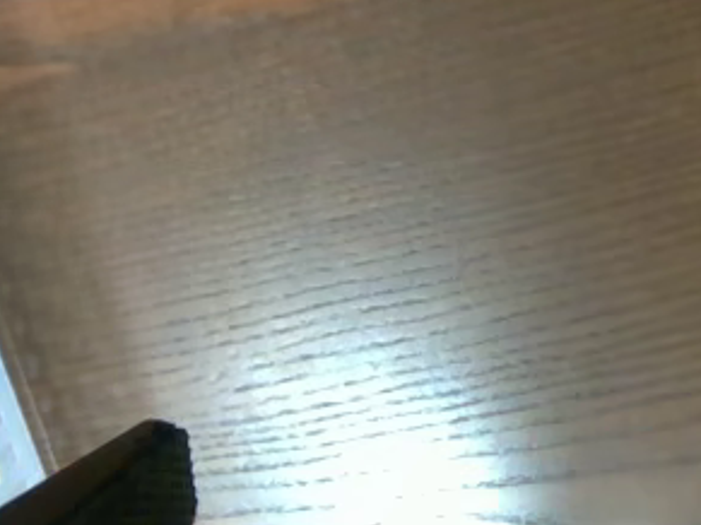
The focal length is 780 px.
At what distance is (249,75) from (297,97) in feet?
0.051

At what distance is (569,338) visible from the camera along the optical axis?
0.791ft

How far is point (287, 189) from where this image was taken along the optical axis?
0.242 metres

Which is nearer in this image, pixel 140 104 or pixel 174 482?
pixel 174 482

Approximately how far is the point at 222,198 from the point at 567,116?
0.353ft

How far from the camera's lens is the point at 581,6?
213 millimetres

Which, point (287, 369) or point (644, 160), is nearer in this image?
point (644, 160)

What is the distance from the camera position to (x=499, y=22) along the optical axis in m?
0.218

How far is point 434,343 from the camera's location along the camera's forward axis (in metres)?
0.249

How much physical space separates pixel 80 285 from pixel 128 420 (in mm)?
48

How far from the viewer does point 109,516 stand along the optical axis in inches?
3.28

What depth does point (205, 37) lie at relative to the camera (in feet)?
0.766

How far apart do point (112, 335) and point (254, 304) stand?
0.158 ft

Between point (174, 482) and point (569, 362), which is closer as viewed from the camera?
point (174, 482)

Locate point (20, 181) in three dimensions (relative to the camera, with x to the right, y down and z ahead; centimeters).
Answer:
(-10.1, -2.6, 25.5)

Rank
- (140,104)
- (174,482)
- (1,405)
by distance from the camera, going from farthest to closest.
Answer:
(1,405)
(140,104)
(174,482)

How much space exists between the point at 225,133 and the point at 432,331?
0.289 ft

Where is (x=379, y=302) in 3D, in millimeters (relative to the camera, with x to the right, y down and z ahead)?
(10, 12, 248)

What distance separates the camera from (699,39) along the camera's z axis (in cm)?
21.0

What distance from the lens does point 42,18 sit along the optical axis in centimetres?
24.0

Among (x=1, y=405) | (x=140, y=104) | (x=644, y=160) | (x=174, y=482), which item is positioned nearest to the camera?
(x=174, y=482)

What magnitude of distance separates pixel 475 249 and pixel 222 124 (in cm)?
8.5

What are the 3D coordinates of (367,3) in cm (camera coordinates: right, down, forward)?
(0.5, -7.5, 22.3)
